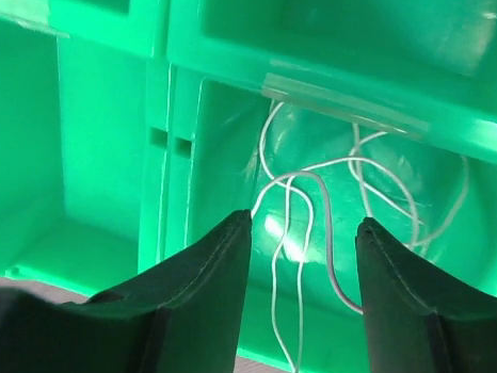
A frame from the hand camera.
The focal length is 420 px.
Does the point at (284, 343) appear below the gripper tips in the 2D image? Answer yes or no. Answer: Yes.
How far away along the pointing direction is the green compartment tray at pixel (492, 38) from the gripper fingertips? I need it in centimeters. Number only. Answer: 7.1
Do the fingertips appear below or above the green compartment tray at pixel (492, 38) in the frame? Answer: Below.
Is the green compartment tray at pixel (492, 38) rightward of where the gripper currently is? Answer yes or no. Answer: Yes.
